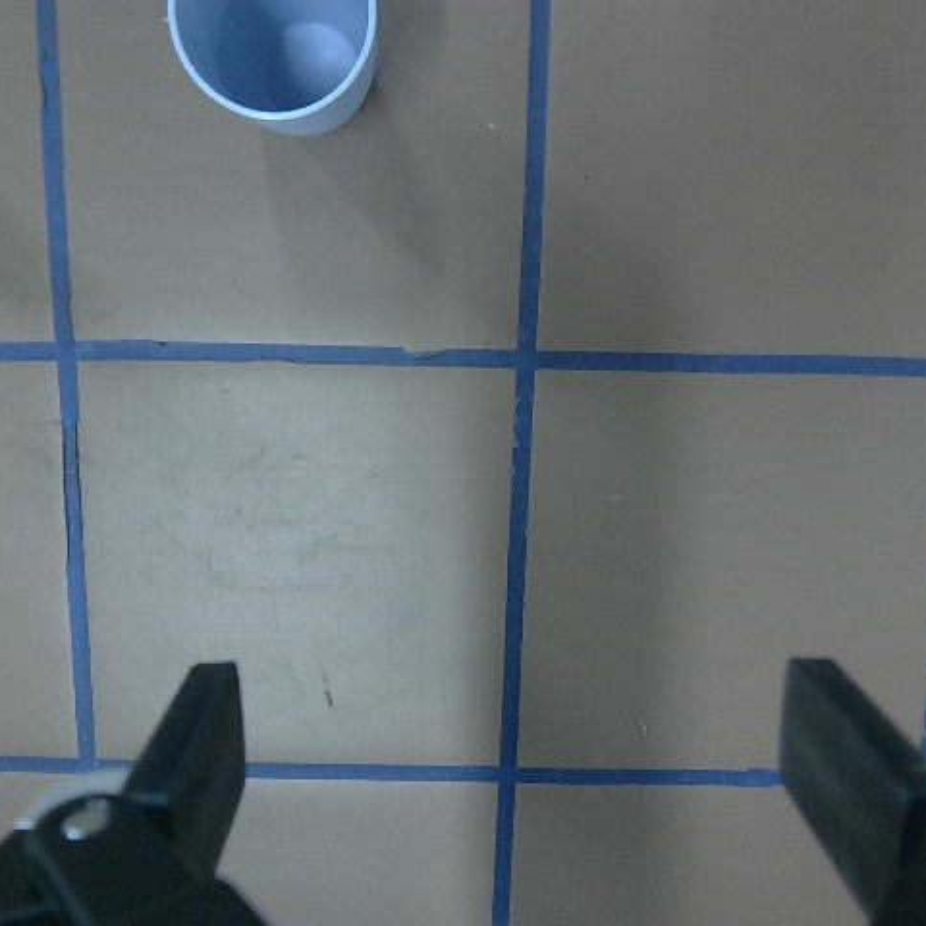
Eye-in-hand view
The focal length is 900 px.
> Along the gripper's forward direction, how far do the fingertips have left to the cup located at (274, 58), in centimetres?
roughly 31.9 cm
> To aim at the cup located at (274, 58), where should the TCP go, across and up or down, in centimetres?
left 10.2 cm and up 17.2 cm
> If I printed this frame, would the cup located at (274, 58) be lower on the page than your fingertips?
no
